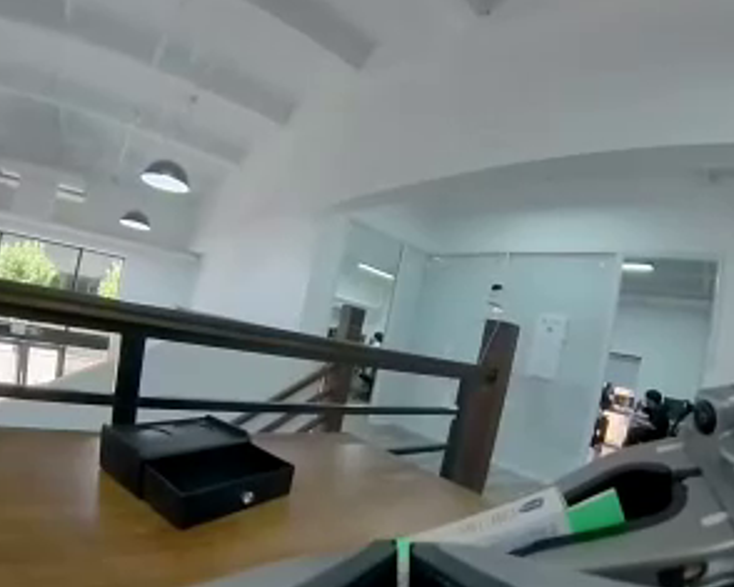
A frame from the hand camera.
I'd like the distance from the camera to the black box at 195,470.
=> 58 cm
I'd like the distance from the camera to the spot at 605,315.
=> 309 cm
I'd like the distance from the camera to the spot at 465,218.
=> 436 cm
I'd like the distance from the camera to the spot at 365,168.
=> 303 cm
